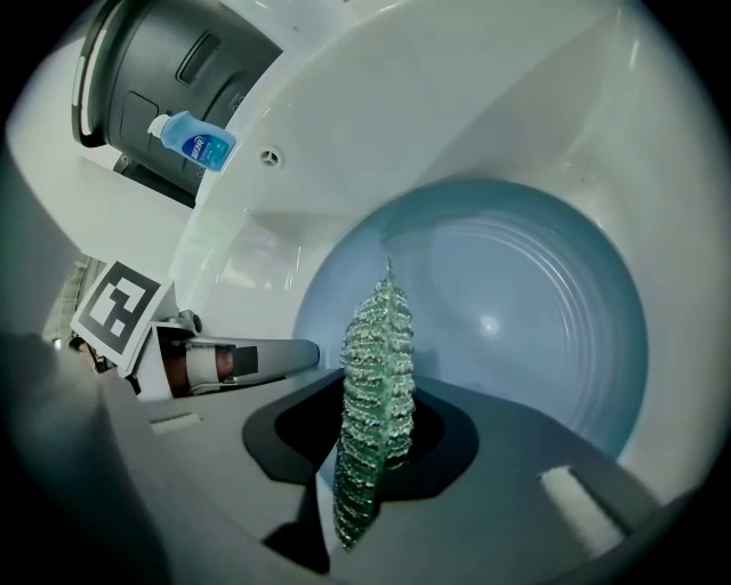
Could you tell me how far apart point [270, 197] and point [486, 413] really are?
Options: 5 in | 10 in | 2 in
10 in
How much distance separates the camera from point [486, 413]?
Options: 1 in | 2 in
2 in
Give an estimate of the distance between point [471, 394] and point [329, 195].
Options: 17 in | 26 in | 11 in | 7 in
7 in
Which has more distance from the camera: point [471, 394] or point [332, 217]?
Options: point [332, 217] | point [471, 394]
point [332, 217]
Estimate the distance between the camera and point [270, 197].
Options: 34 in | 19 in | 6 in | 11 in
6 in
Do you think point [329, 195] or point [274, 272] is closer to the camera?
Options: point [274, 272] | point [329, 195]
point [329, 195]
what is distance of point [379, 201] to the camera
Options: 6 in | 13 in | 29 in
6 in
